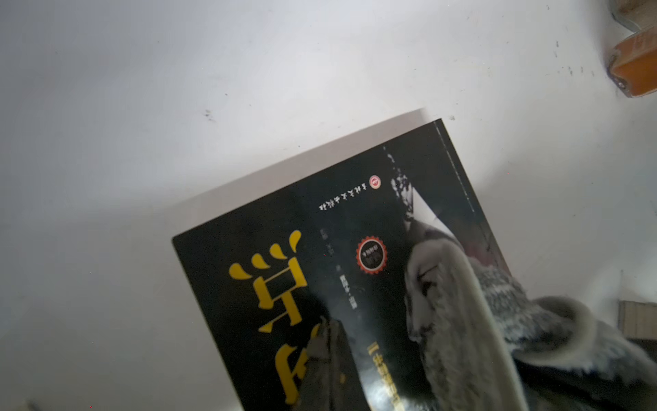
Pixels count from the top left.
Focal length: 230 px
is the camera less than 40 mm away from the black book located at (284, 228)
no
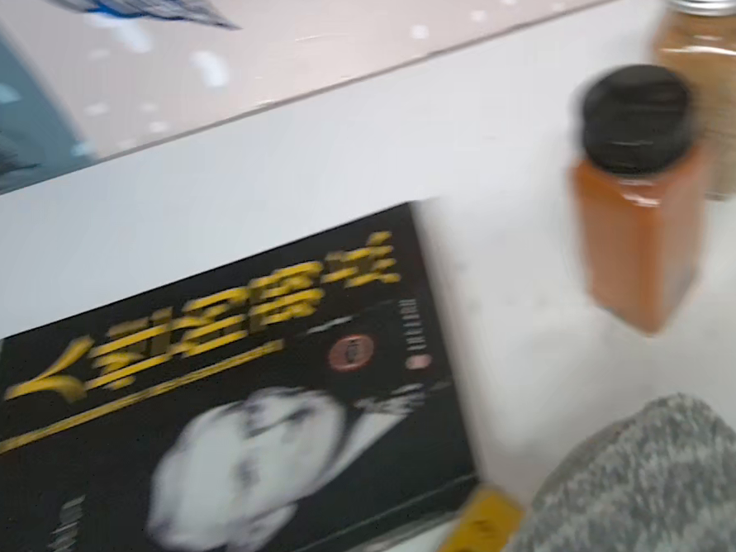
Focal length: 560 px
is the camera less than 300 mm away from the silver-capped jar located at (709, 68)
yes
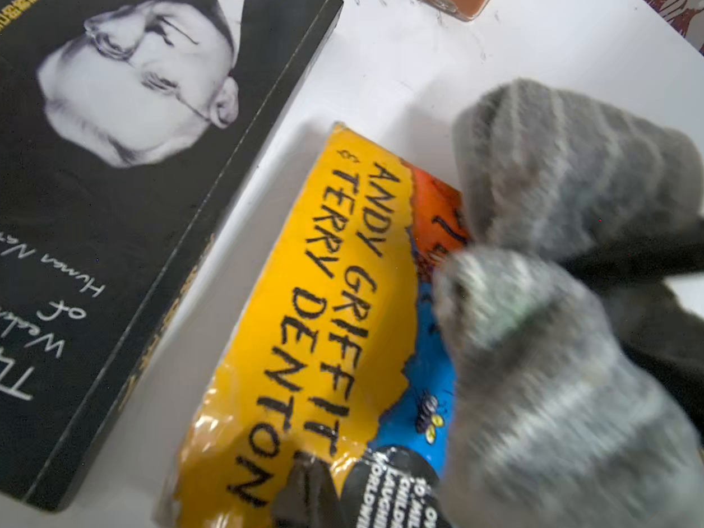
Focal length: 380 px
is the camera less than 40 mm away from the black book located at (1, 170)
no
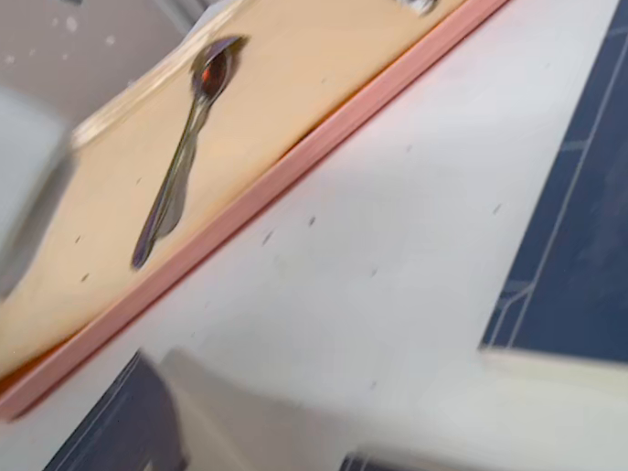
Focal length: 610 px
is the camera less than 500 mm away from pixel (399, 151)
yes
